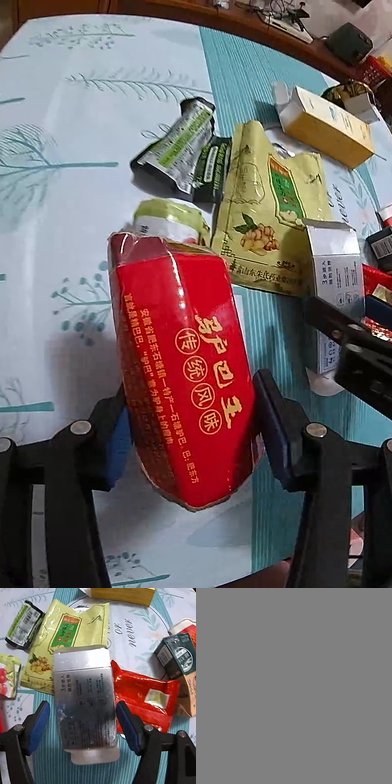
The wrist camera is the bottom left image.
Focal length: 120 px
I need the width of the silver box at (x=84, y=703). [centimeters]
~5.8 cm
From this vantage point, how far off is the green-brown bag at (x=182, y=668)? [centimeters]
~11.3 cm
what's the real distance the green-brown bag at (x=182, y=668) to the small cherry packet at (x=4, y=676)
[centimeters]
~22.8 cm
